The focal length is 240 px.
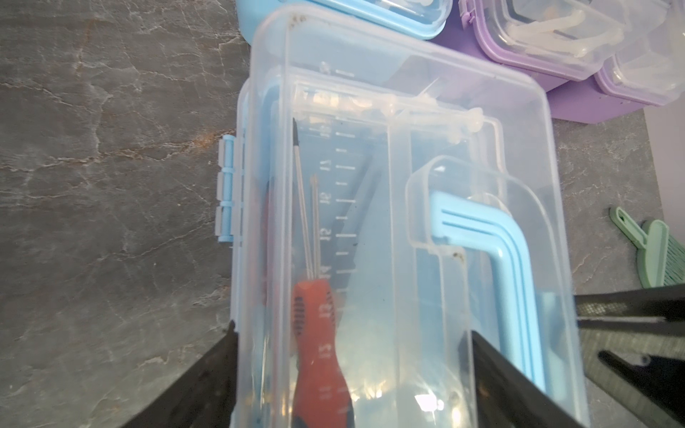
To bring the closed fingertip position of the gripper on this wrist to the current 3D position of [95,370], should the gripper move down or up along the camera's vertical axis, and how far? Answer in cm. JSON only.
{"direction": "down", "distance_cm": 3.8}

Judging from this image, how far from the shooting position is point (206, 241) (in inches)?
6.65

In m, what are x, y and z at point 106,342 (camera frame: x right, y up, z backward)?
(-0.144, -0.075, -0.145)

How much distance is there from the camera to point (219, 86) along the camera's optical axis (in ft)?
0.603

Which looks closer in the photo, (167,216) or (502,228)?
(502,228)

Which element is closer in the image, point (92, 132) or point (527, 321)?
point (527, 321)

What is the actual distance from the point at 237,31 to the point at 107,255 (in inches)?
7.05

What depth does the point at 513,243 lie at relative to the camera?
0.318ft

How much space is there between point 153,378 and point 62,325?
0.058 meters

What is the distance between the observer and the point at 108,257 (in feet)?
0.494

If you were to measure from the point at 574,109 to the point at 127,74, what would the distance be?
0.462 meters

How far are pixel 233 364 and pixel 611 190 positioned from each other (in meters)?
0.512

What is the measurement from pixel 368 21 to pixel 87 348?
0.852 ft

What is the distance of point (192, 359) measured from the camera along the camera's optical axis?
0.158 metres

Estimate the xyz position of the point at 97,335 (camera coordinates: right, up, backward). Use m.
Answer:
(-0.149, -0.070, -0.144)

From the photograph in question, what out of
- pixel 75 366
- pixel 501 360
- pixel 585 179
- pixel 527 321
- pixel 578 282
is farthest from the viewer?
pixel 585 179

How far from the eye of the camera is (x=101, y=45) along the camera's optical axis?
0.533 feet

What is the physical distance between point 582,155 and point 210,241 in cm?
46.9

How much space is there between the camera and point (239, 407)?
7.7 centimetres

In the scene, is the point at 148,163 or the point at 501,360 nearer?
the point at 501,360

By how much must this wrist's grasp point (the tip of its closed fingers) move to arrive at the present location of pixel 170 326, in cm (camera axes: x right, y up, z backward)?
(-11.3, -2.0, -6.1)

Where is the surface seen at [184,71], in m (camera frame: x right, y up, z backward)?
(-0.118, 0.097, -0.177)

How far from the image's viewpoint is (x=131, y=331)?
15.0cm

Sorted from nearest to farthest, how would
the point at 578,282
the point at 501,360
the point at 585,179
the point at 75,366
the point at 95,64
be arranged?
1. the point at 501,360
2. the point at 75,366
3. the point at 95,64
4. the point at 578,282
5. the point at 585,179

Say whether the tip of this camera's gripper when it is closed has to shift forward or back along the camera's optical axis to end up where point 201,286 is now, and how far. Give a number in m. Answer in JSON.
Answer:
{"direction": "forward", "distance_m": 0.069}

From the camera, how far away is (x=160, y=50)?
17.4cm

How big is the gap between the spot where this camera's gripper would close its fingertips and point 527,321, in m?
0.074
